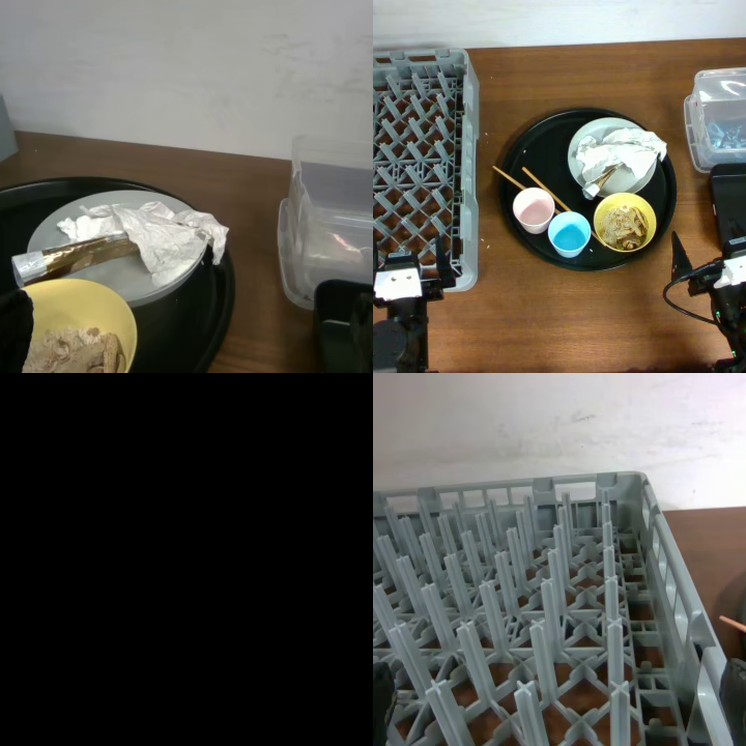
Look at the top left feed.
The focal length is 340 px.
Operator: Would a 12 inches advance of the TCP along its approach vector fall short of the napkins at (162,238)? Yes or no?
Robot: no
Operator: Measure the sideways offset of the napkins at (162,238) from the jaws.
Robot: left by 1.1 inches
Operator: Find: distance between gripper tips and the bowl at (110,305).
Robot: 6.9 inches
